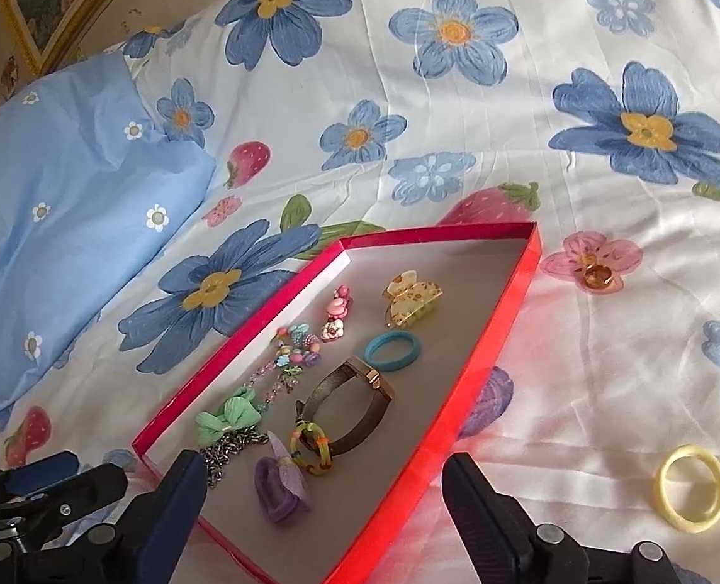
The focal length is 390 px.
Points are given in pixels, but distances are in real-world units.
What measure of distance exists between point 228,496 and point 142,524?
158 millimetres

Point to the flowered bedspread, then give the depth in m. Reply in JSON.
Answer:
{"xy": [534, 111], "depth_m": 0.469}

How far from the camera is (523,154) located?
42.9 cm

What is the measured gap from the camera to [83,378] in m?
0.397

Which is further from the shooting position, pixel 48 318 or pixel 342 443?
pixel 48 318

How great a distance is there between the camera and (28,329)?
45.9cm

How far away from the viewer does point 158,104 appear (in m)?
0.719

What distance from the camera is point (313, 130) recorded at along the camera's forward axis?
0.620m

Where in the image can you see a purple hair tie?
[282,488]

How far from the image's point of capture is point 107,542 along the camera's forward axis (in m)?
0.055

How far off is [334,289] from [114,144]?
71.5cm

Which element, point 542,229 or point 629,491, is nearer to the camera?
point 629,491

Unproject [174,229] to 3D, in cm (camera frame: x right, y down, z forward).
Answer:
(-33.9, -12.7, 66.1)

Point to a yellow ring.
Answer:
(691, 488)

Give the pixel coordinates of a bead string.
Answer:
[298, 350]

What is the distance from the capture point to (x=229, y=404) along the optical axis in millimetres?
239

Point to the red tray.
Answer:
(435, 461)

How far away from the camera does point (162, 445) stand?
25.3 cm

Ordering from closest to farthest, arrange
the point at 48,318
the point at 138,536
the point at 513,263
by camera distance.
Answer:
1. the point at 138,536
2. the point at 513,263
3. the point at 48,318

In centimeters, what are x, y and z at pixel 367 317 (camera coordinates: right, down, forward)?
(0.6, 2.0, 31.1)

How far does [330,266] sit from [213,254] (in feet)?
0.773

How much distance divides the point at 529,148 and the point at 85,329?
69.8cm

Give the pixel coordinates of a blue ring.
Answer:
(393,347)
